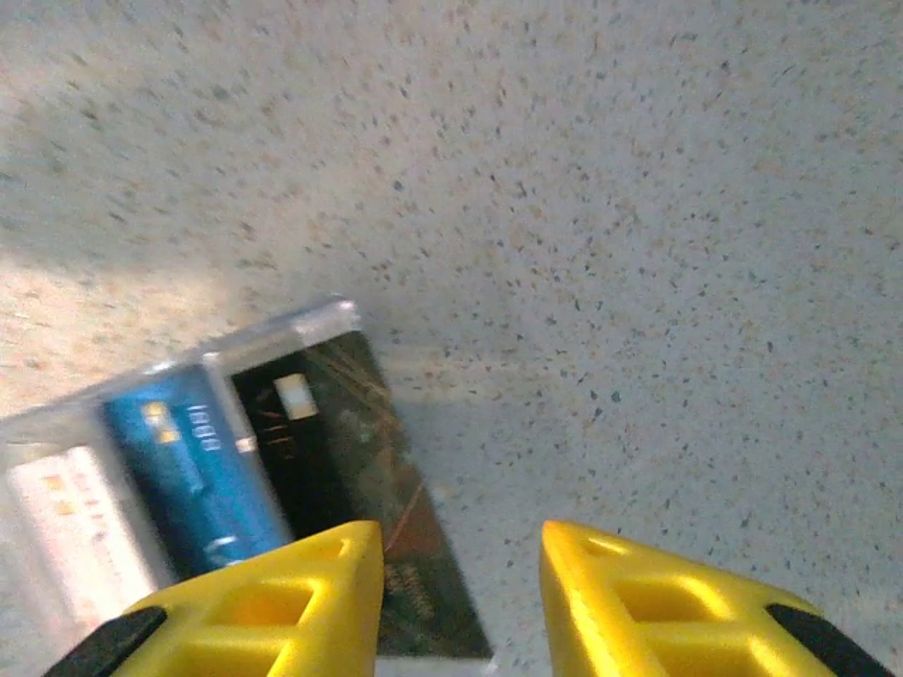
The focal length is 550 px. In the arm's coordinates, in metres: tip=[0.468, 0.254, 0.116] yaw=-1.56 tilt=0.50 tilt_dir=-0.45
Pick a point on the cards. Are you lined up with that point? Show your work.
Cards: pixel (192, 473)
Where the gripper would land: (393, 440)
Gap right in the image ≈ -0.054 m
Gap up in the image ≈ 0.003 m
Image right, in the arm's axes = (cos(yaw), sin(yaw)) = (cos(-1.56), sin(-1.56)) = (0.011, -1.000)
Image up, in the arm's axes = (-sin(yaw), cos(yaw)) = (1.000, 0.011)
Move = gap right · image right + gap up · image up = -0.054 · (0.011, -1.000) + 0.003 · (1.000, 0.011) = (0.002, 0.054) m
Goal = tip + move = (0.468, 0.254) + (0.002, 0.054) = (0.470, 0.308) m
Length of the move = √(0.002² + 0.054²) = 0.054 m
Lined up (within 0.02 m)? 0.054 ≥ 0.02, so no
